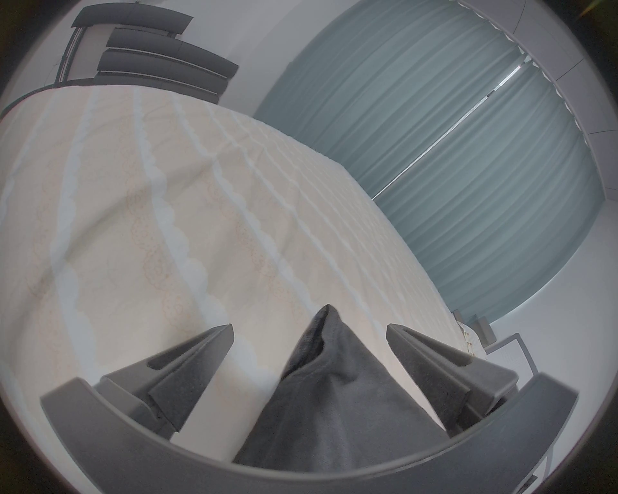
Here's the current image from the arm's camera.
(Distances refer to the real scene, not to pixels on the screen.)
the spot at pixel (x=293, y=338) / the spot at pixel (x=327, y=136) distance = 160.7 cm
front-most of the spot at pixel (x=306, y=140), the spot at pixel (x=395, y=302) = the spot at pixel (x=395, y=302)
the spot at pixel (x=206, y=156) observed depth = 16.9 cm
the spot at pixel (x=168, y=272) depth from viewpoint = 8.5 cm
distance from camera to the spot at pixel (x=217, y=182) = 16.0 cm
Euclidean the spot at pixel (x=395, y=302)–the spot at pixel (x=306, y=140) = 159.2 cm
